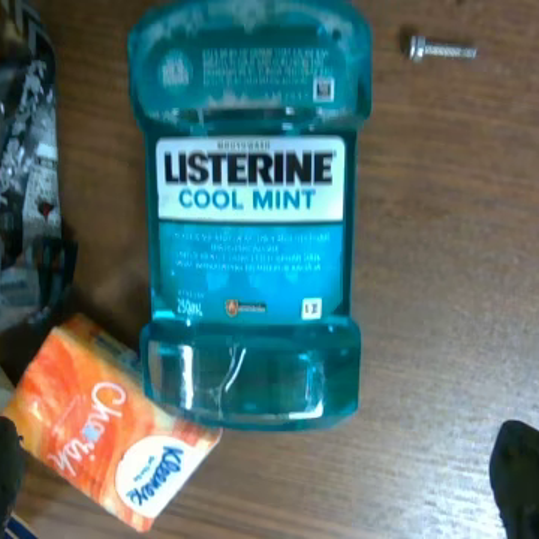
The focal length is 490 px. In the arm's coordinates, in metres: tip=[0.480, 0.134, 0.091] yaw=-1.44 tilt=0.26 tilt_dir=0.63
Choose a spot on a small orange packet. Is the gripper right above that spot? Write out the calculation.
Small orange packet: at (128, 451)
Spot straight below the gripper: (276, 341)
Error right in the picture ~ -0.055 m
Error up in the picture ~ -0.050 m
Picture right, in the arm's axes = (cos(yaw), sin(yaw)) = (cos(-1.44), sin(-1.44)) = (0.130, -0.991)
Picture up, in the arm's axes = (-sin(yaw), cos(yaw)) = (0.991, 0.130)
Move = error right * picture right + error up * picture up = -0.055 * (0.130, -0.991) + (-0.050) * (0.991, 0.130) = (-0.057, 0.048) m
Target = tip + move = (0.480, 0.134) + (-0.057, 0.048) = (0.423, 0.182) m
Length of the move = sqrt((-0.057)**2 + 0.048**2) = 0.075 m
Lined up (within 0.02 m)? 0.075 >= 0.02, so no
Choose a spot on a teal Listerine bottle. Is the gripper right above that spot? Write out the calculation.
Teal Listerine bottle: at (250, 68)
Spot straight below the gripper: (276, 341)
Error right in the picture ~ -0.008 m
Error up in the picture ~ 0.080 m
Picture right, in the arm's axes = (cos(yaw), sin(yaw)) = (cos(-1.44), sin(-1.44)) = (0.130, -0.991)
Picture up, in the arm's axes = (-sin(yaw), cos(yaw)) = (0.991, 0.130)
Move = error right * picture right + error up * picture up = -0.008 * (0.130, -0.991) + 0.080 * (0.991, 0.130) = (0.078, 0.018) m
Target = tip + move = (0.480, 0.134) + (0.078, 0.018) = (0.558, 0.152) m
Length of the move = sqrt(0.078**2 + 0.018**2) = 0.080 m
Lined up (within 0.02 m)? 0.080 >= 0.02, so no
